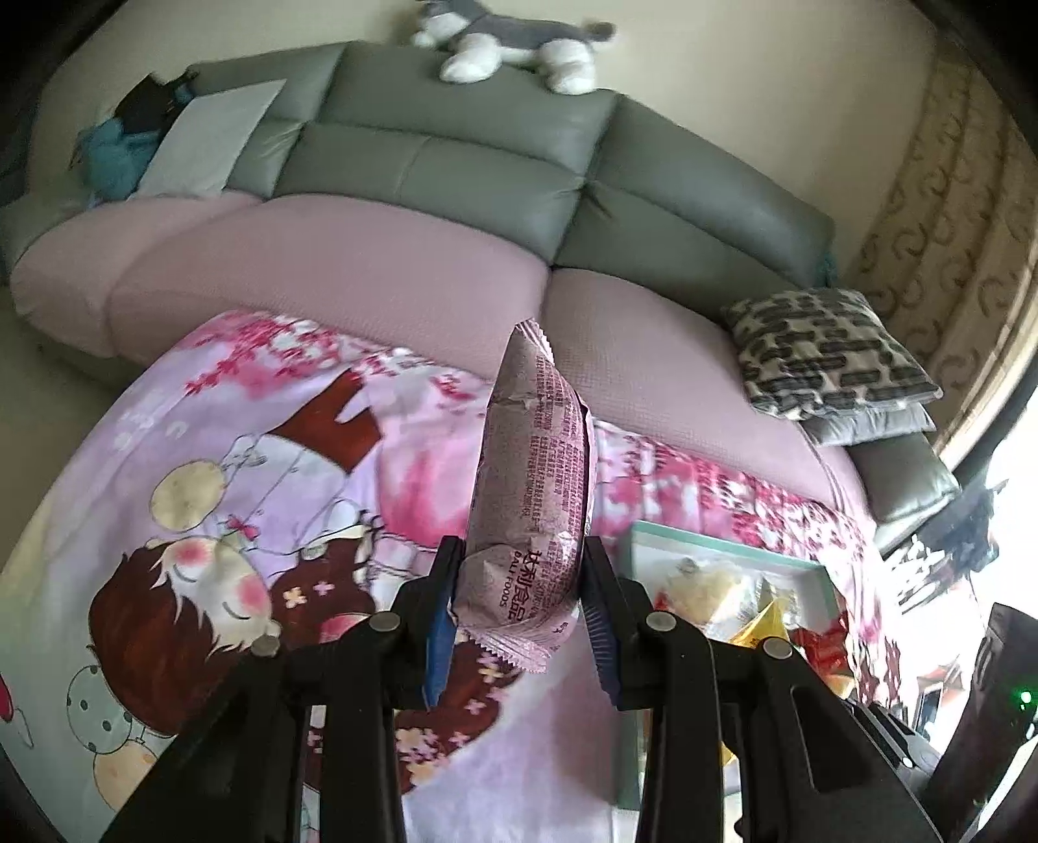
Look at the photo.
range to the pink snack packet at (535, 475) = 11.0cm
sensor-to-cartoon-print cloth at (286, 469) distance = 25.8cm
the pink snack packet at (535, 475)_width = 3.4cm
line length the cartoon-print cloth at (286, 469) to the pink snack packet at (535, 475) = 22.9cm
